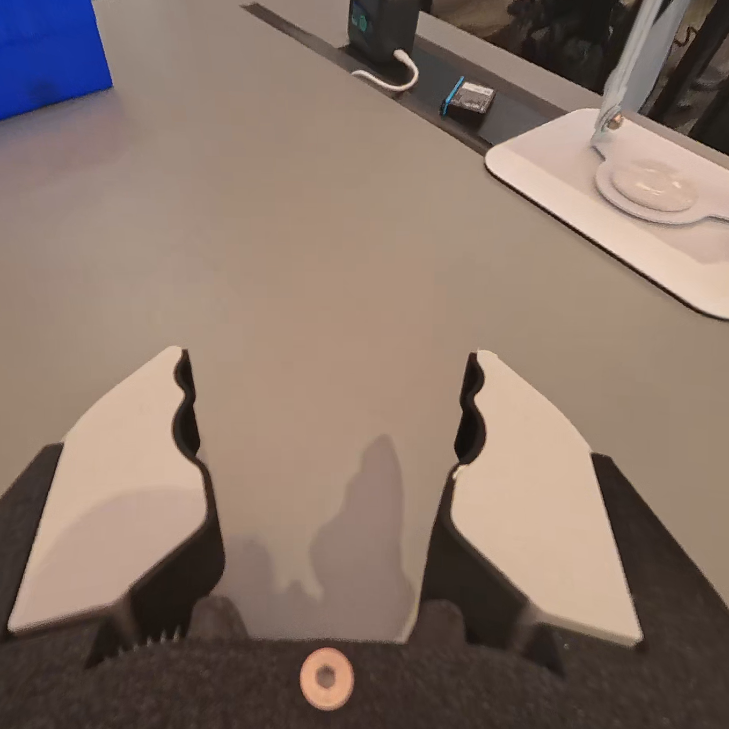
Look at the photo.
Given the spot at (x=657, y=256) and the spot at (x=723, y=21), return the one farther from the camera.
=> spot at (x=723, y=21)
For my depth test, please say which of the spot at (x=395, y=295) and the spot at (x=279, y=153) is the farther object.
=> spot at (x=279, y=153)
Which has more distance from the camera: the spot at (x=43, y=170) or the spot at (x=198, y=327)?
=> spot at (x=43, y=170)
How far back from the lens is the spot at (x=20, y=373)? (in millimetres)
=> 228
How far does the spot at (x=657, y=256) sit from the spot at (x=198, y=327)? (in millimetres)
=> 317
